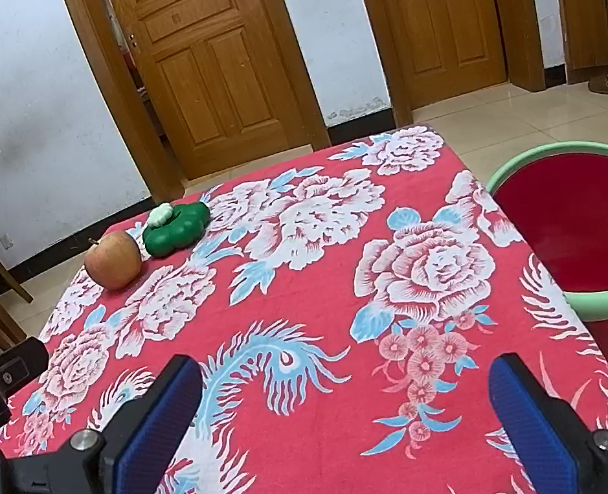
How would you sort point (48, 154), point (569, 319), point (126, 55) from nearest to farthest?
point (569, 319) < point (48, 154) < point (126, 55)

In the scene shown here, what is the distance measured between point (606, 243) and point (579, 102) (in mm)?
1831

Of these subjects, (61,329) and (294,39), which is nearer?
(61,329)

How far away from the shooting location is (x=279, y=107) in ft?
6.796

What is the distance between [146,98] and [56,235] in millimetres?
981

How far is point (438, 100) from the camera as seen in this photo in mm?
2157

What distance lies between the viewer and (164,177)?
80.91 inches

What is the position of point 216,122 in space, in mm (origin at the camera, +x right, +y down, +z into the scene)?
(-507, -707, 2154)

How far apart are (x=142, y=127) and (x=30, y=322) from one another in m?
1.193

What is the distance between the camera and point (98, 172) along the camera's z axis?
1.921 metres

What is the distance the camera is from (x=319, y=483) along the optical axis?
0.191 metres

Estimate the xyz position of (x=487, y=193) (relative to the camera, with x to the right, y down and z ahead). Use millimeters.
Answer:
(177, -53, 355)

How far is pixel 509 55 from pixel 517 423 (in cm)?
257.3

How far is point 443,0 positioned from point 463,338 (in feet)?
7.456

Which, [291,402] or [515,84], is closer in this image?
[291,402]

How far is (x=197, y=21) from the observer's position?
1813 mm

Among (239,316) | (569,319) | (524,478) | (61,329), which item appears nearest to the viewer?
(524,478)

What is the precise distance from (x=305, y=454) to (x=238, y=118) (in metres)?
2.134

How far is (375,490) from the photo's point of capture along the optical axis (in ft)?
0.584

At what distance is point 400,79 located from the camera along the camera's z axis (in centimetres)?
185.5

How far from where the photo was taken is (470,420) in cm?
19.0

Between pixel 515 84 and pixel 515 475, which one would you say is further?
pixel 515 84

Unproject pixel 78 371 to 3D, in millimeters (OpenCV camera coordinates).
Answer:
(-232, 124, 342)
